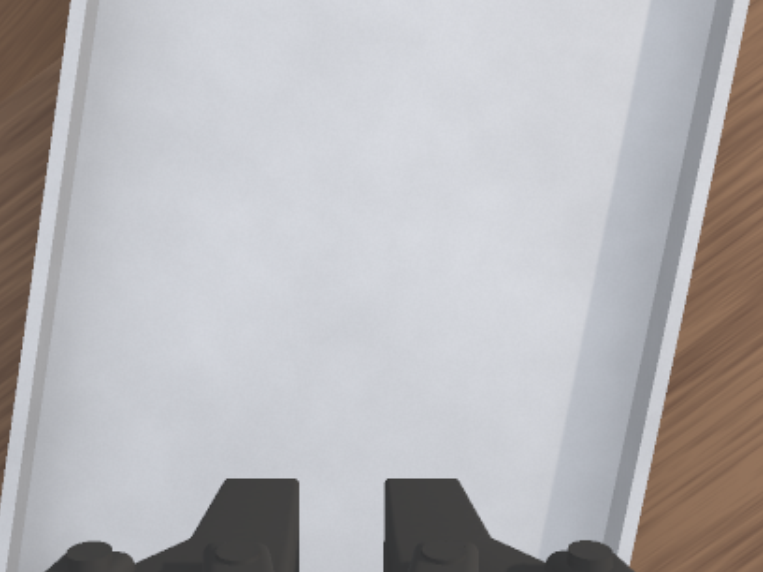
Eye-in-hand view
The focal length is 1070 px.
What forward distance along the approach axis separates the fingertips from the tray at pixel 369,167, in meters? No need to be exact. around 0.19 m
